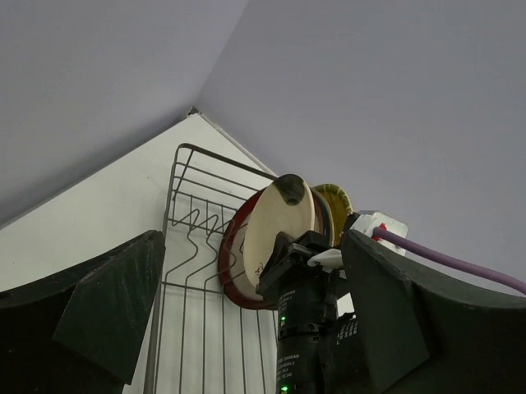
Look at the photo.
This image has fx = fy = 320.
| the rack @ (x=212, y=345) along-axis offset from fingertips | 0.042 metres |
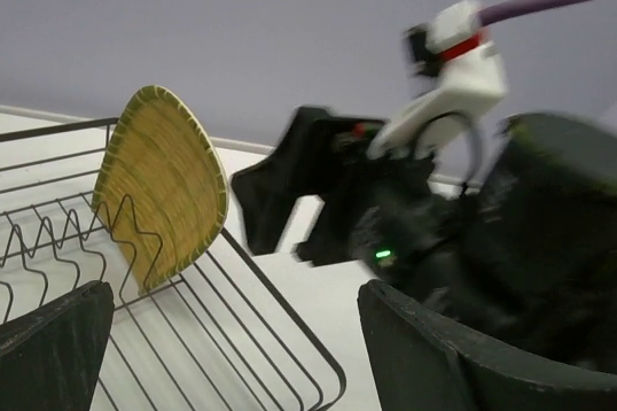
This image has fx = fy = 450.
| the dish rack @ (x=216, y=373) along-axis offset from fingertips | 0.105 metres |
